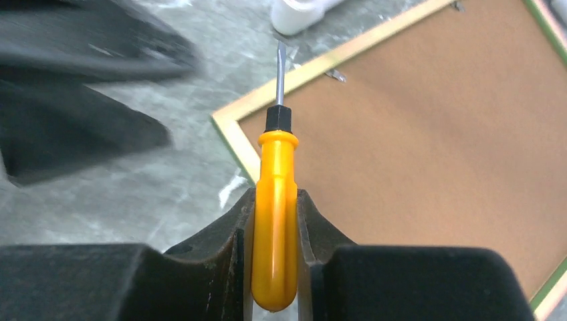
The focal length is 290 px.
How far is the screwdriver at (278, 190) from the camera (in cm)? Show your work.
True size ≈ 1.7 cm
Endpoints: (256, 190), (297, 191)
Size in the image = √((297 − 256)² + (191 − 190)²) = 41 px
Depth = focal length × true size ÷ size in the image = 290 × 1.7 ÷ 41 = 12.0 cm
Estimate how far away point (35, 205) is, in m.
0.209
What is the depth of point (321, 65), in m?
0.268
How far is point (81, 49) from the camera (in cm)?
8.5
